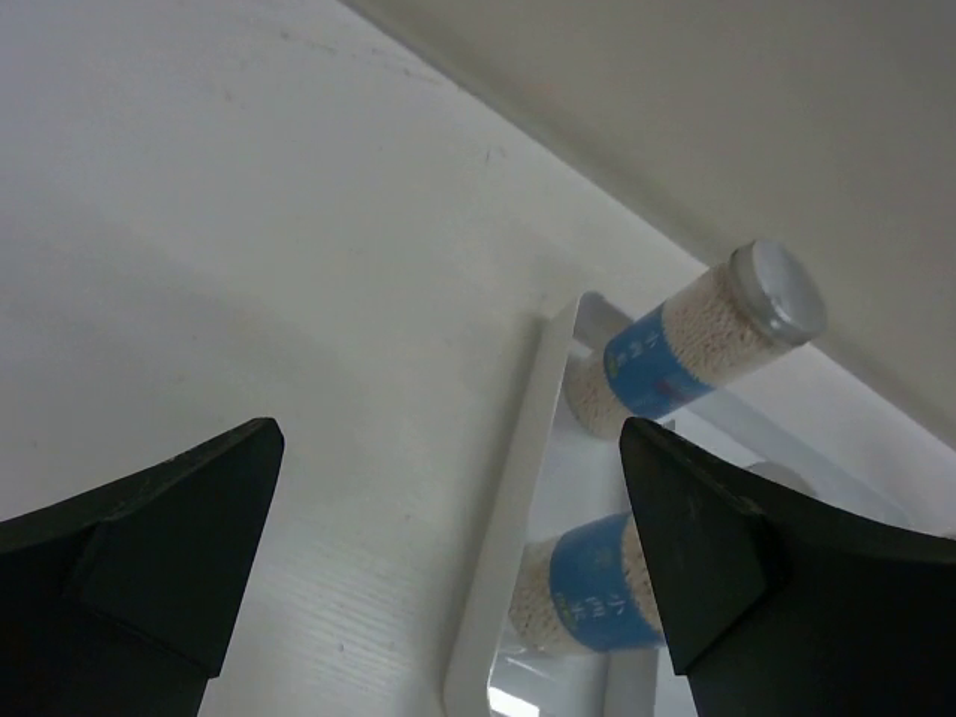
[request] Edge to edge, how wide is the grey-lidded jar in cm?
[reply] about 5.5 cm
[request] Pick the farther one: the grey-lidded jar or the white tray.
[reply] the white tray
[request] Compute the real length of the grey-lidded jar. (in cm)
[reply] about 15.6 cm
